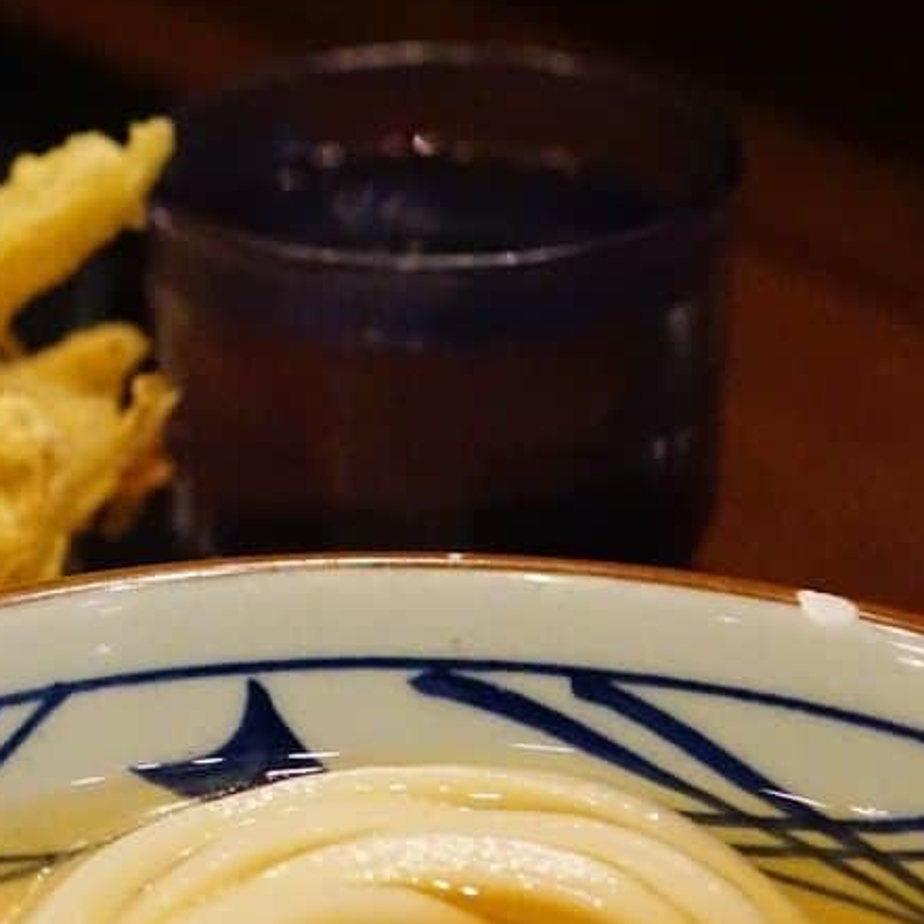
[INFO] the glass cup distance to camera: 0.59 m
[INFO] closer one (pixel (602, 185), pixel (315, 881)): Pixel (315, 881)
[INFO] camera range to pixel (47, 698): 0.49 m
